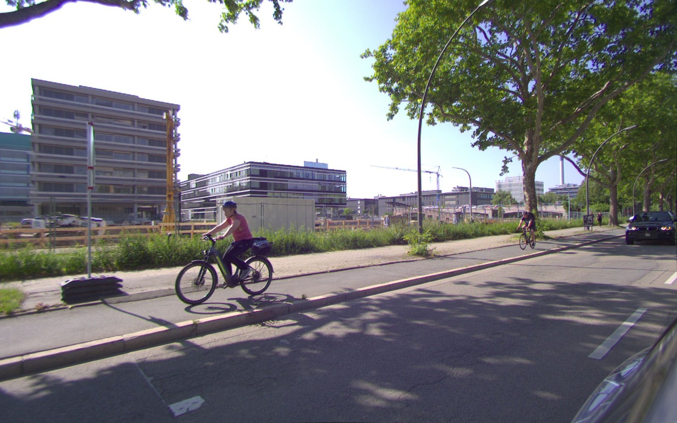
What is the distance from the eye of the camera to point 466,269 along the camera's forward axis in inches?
399

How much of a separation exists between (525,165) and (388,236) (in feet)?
36.7

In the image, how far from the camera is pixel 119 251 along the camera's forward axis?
31.7 ft

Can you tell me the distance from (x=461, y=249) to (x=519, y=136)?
9684 millimetres

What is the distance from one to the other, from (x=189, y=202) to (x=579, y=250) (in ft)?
54.1

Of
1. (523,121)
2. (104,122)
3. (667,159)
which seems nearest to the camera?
(523,121)

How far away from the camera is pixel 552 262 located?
11715 mm

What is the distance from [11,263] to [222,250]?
585 cm

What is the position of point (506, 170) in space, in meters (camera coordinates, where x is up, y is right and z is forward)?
(2.36, 11.29, 22.93)

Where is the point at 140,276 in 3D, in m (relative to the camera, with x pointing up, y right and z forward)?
(-1.57, -4.62, 8.34)

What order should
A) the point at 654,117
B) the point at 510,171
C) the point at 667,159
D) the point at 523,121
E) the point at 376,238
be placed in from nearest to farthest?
the point at 376,238 < the point at 523,121 < the point at 510,171 < the point at 654,117 < the point at 667,159

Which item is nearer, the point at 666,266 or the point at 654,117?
the point at 666,266

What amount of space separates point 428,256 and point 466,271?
8.46 ft

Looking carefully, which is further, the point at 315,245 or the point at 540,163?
the point at 540,163

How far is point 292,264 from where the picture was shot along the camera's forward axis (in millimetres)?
10486

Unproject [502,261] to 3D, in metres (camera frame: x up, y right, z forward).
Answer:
(-1.73, 5.66, 11.77)

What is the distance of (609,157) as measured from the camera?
1577 inches

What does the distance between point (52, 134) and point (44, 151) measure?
3537mm

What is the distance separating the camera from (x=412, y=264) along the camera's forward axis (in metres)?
10.6

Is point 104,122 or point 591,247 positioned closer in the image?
point 591,247

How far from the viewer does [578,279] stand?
27.3 feet

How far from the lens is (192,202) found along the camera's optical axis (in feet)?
42.0

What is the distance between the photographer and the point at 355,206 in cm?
1823
